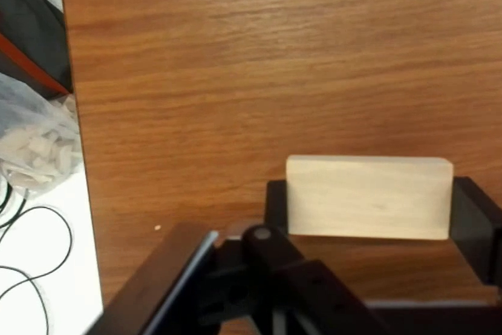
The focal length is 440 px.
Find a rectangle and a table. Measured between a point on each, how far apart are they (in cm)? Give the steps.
Rectangle: at (371, 197), depth: about 16.9 cm
Table: at (273, 58), depth: about 19.7 cm
Gap across the image: about 7.1 cm
Depth gap = 19.7 - 16.9 = 2.8 cm
Distance = sqrt(gap across the image^2 + depth gap^2) = sqrt(7.1^2 + 2.8^2) = 7.6 cm
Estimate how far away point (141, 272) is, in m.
0.10
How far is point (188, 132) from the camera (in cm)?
20.3
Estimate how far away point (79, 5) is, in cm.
20.6
